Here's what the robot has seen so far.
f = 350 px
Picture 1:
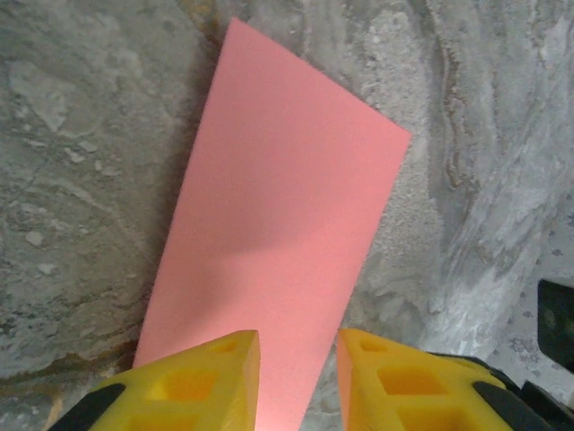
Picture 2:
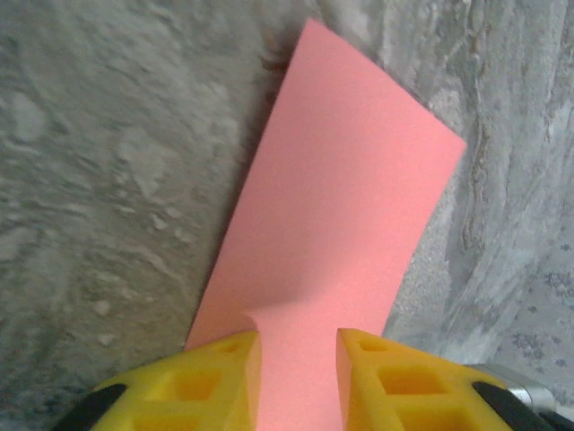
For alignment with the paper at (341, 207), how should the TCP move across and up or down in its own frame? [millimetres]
12 to the right, 33 up
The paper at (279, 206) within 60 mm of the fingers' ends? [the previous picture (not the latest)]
yes
